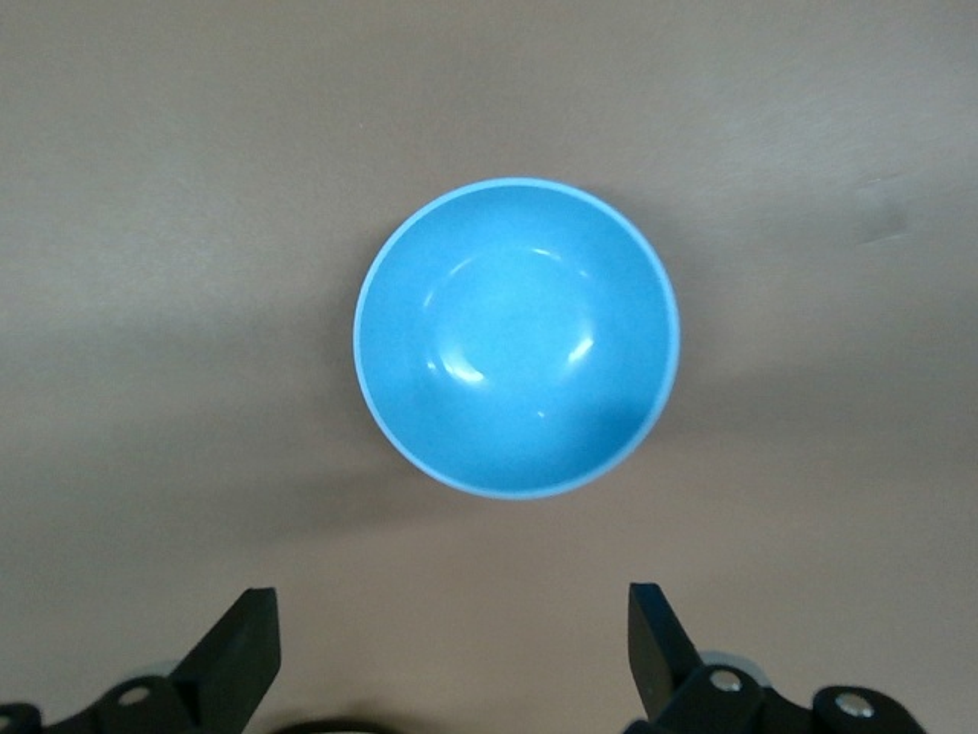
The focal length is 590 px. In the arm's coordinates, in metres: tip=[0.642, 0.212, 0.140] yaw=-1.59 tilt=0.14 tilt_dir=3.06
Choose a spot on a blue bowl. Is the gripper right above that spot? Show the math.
Blue bowl: at (517, 320)
Where the gripper would land: (473, 455)
Gap right in the picture ≈ 0.021 m
Gap up in the picture ≈ 0.058 m
Picture right, in the arm's axes = (cos(yaw), sin(yaw)) = (cos(-1.59), sin(-1.59)) = (-0.019, -1.000)
Picture up, in the arm's axes = (-sin(yaw), cos(yaw)) = (1.000, -0.019)
Move = gap right · picture right + gap up · picture up = 0.021 · (-0.019, -1.000) + 0.058 · (1.000, -0.019) = (0.058, -0.022) m
Target = tip + move = (0.642, 0.212) + (0.058, -0.022) = (0.700, 0.190) m
Distance to move = √(0.058² + (-0.022)²) = 0.062 m
Lined up (within 0.02 m)? 0.062 ≥ 0.02, so no
